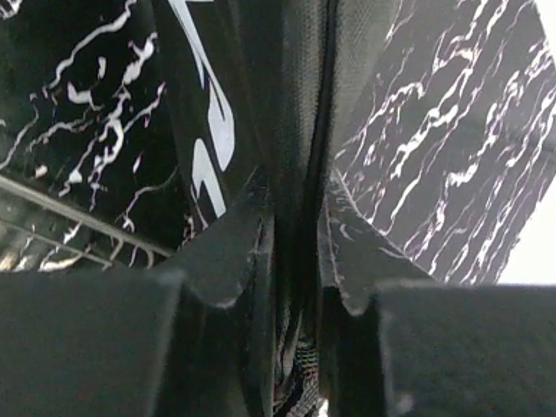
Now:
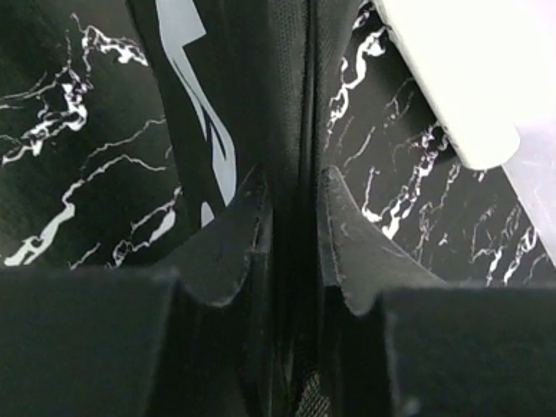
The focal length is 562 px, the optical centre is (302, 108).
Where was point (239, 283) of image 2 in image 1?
on the gripper
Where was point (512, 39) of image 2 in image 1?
out of view
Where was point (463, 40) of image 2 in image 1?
out of view
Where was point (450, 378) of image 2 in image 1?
on the gripper
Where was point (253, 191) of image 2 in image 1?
on the gripper
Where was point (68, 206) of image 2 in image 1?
out of view
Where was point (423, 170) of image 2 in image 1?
out of view
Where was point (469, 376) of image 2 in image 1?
on the gripper
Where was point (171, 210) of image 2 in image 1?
out of view
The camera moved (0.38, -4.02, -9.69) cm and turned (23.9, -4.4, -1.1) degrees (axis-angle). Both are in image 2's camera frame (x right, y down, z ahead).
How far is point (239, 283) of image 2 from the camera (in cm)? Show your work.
Same point in image 1: it moves with the camera, so can't triangulate
Depth by eye ≈ 7.4 cm
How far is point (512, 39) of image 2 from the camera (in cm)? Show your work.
Same point in image 1: out of view, so can't triangulate
Depth by eye ≈ 54.1 cm
